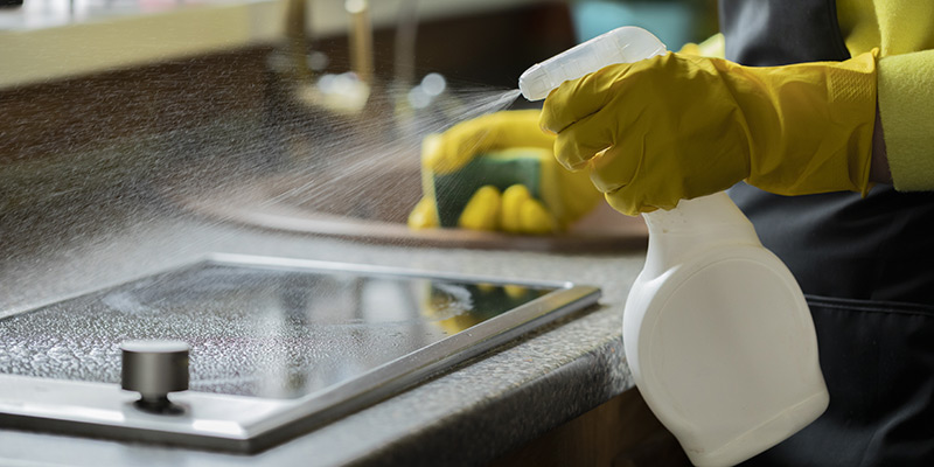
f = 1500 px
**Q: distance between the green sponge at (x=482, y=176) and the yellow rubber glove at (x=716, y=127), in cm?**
~45.5 cm

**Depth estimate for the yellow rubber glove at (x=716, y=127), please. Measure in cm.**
~91.3 cm

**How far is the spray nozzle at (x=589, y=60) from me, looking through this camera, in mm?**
~906 mm

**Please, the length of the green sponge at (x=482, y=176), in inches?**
~4.6 in

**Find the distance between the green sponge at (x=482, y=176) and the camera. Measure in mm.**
~1347 mm

